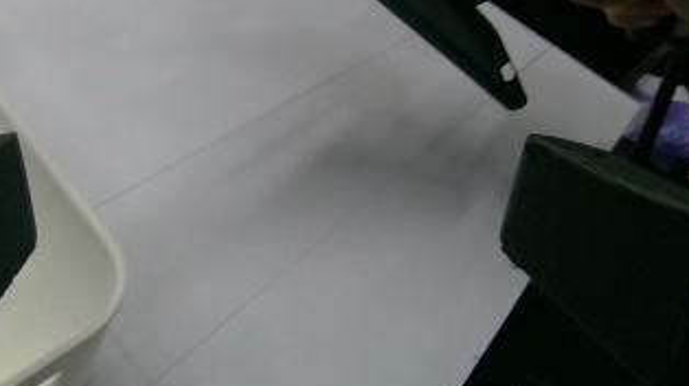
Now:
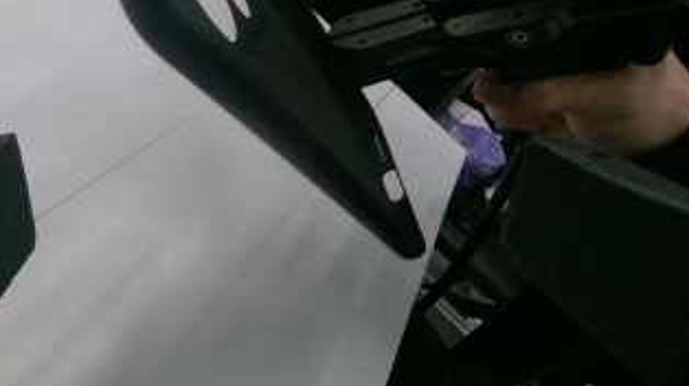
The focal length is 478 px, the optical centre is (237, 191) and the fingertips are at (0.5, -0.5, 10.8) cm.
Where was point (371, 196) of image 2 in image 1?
[488, 74]
